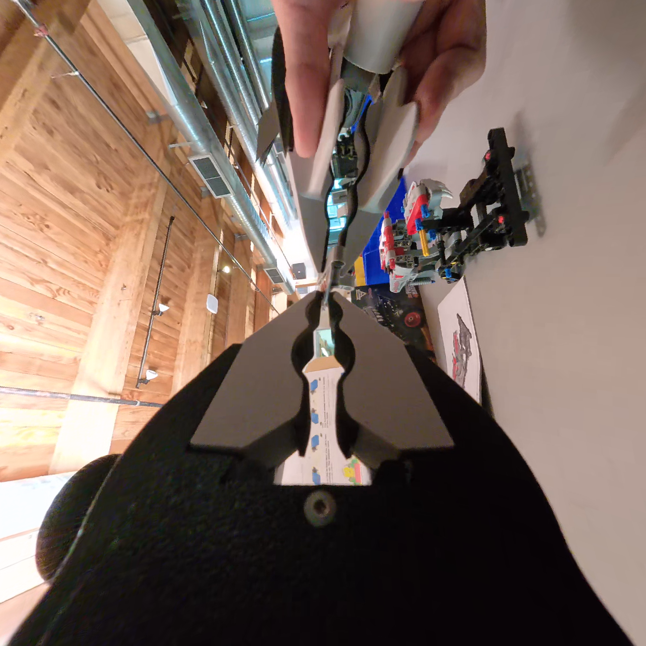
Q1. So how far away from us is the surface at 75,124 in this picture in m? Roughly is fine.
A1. 2.7 meters

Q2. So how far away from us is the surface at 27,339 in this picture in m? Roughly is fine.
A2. 2.1 meters

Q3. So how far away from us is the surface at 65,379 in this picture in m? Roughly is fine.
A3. 2.3 meters

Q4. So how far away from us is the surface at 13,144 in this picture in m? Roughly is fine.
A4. 1.9 meters

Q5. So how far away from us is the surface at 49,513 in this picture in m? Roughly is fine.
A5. 0.9 meters

